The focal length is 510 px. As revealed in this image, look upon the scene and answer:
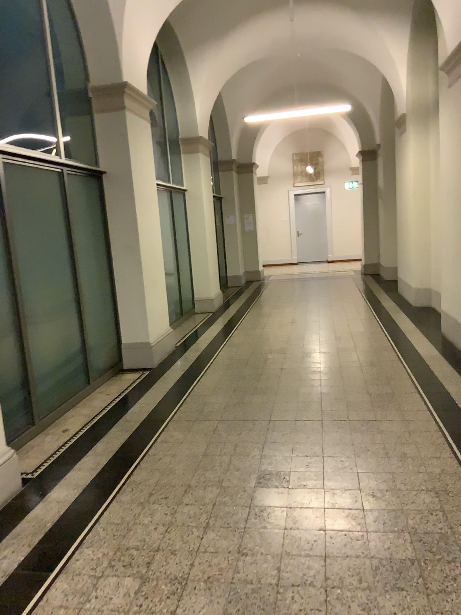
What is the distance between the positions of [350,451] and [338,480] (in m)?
0.38

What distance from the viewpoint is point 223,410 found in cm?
425

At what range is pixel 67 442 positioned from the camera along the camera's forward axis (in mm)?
3805

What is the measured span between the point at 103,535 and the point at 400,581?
56.6 inches

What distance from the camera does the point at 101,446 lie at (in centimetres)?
369

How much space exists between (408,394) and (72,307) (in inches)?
121

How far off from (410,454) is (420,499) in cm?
53

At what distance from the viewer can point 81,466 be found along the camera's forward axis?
134 inches

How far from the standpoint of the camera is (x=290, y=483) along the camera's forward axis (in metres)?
2.98

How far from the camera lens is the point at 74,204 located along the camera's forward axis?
189 inches

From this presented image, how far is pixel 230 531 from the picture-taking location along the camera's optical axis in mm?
2568

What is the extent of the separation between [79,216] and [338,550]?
12.4 feet

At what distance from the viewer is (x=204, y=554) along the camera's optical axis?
7.87 ft

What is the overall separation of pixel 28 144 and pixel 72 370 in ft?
6.55

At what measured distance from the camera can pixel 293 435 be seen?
3.65 meters

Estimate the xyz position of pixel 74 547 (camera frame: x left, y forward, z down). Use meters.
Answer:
(0.76, 2.51, 1.22)

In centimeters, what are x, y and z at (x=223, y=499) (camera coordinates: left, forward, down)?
(3, 286, 111)

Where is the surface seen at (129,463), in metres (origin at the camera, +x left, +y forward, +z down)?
(0.66, 3.38, 1.08)
